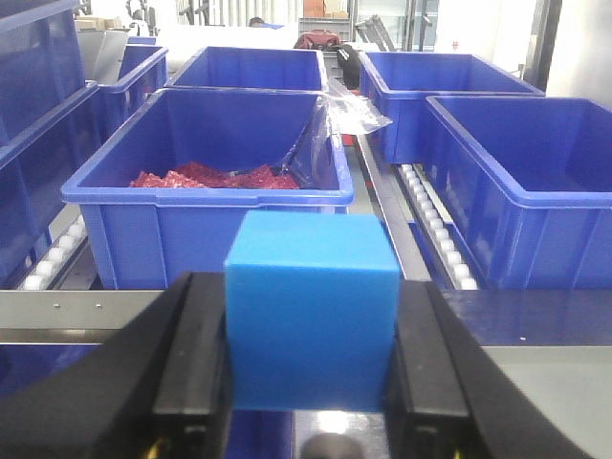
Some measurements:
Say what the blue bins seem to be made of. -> Hard plastic
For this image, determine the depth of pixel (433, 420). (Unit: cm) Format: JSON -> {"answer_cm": 7.5}
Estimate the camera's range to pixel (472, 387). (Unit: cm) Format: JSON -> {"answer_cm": 7.9}
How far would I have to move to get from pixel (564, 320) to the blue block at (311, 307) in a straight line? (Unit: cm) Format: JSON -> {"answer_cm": 57.8}
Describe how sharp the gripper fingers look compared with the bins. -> Fingers blurry, bins sharper
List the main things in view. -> Several open blue bins, some holding red items, metal rails with white rollers, clear plastic, and a light blue block between dark gripper fingers.
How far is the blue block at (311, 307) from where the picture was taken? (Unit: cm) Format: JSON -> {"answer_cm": 9.2}
